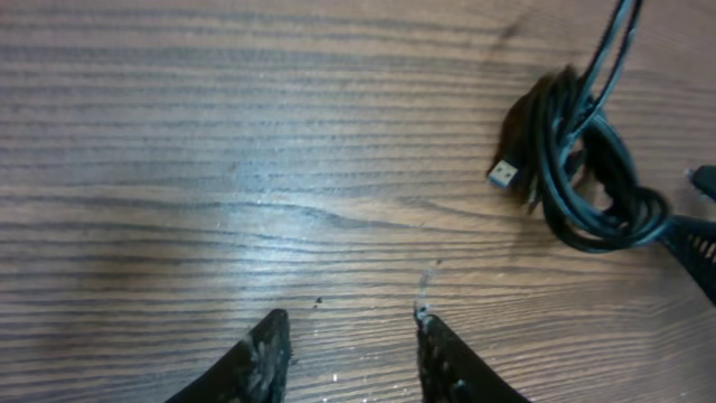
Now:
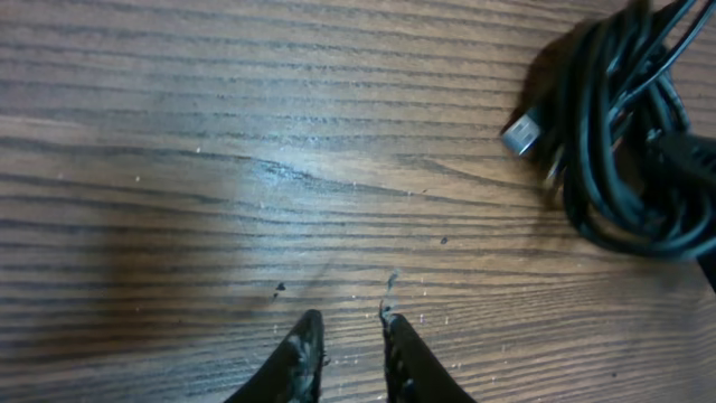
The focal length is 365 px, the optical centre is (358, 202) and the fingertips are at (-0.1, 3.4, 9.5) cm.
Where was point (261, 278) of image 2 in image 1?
[303, 294]
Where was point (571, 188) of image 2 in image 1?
[548, 207]
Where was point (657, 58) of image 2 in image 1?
[587, 107]
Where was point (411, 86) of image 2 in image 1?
[408, 145]
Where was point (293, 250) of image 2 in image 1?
[327, 272]
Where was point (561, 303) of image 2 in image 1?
[536, 310]
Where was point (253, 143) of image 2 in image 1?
[296, 195]
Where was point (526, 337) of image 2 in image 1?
[509, 338]
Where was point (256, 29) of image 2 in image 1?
[296, 113]
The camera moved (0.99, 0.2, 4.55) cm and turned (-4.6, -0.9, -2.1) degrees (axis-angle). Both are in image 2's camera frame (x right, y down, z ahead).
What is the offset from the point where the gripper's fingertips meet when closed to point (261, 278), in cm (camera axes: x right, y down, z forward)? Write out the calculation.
Same point in image 1: (303, 294)
Lens distortion: small
Corrected for the turn = (303, 294) rotated by (4.6, 0.9, 2.1) degrees = (307, 261)
Parallax in x = 307 - 261 = 46 px
Pixels from centre = 307 - 358 = -51 px
Depth = (focal length · move right - pixels from centre · move ahead) / parallax = (365 · 0.99 - (-51) · 4.55) / 46 = (361.35 - (-232.05)) / 46 = 593.4 / 46 = 12.9 cm
Right of the camera = (x - centre x) · depth / focal length = (261 - 358) · 12.9 / 365 = -3.4 cm
Down from the camera = (y - centre y) · depth / focal length = (278 - 202) · 12.9 / 365 = 2.7 cm
From the fingertips = (right, down, depth) - fingertips = (-3.4, 2.7, 12.9) - (-0.1, 3.4, 9.5) = (-3.3, -0.7, 3.4) cm
Would the fingertips close on that exact spot? no
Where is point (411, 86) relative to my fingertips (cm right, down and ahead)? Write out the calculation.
Same point in image 1: (408, 145)
Lens distortion: small
Corrected for the turn = (408, 145) rotated by (4.6, 0.9, 2.1) degrees = (417, 116)
Parallax in y = 116 - 86 = 30 px
Pixels from centre = 116 - 202 = -86 px
Depth = (focal length · move down - pixels from centre · move ahead) / parallax = (365 · 0.2 - (-86) · 4.55) / 30 = (73 - (-391.3)) / 30 = 464.3 / 30 = 15.5 cm
Right of the camera = (x - centre x) · depth / focal length = (411 - 358) · 15.5 / 365 = 2.3 cm
Down from the camera = (y - centre y) · depth / focal length = (86 - 202) · 15.5 / 365 = -4.9 cm
From the fingertips = (right, down, depth) - fingertips = (2.3, -4.9, 15.5) - (-0.1, 3.4, 9.5) = (2.4, -8.3, 6.0) cm
Would the fingertips close on that exact spot? no
